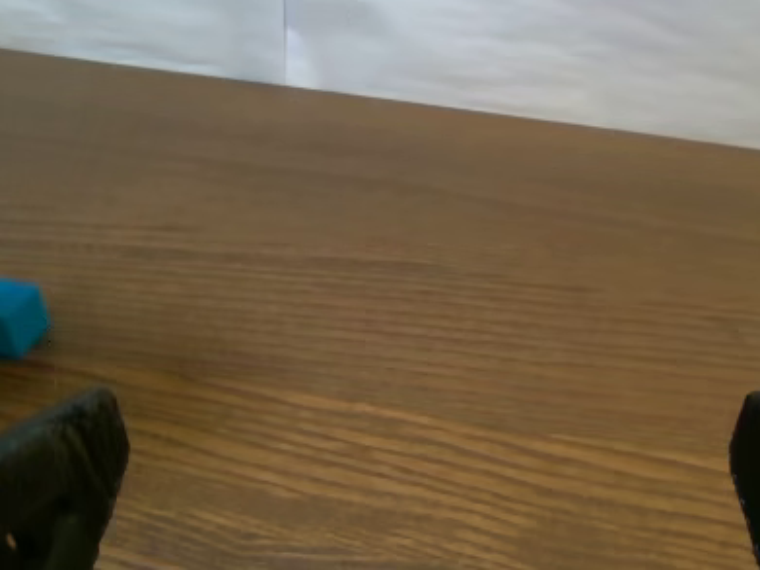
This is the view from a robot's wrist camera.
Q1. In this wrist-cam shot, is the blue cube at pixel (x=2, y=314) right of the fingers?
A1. no

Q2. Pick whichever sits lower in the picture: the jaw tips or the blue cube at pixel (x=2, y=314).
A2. the jaw tips

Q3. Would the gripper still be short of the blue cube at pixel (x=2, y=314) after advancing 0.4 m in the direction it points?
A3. no

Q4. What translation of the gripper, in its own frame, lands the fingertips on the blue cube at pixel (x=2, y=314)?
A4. 0.212 m to the left, then 0.112 m down, then 0.177 m forward

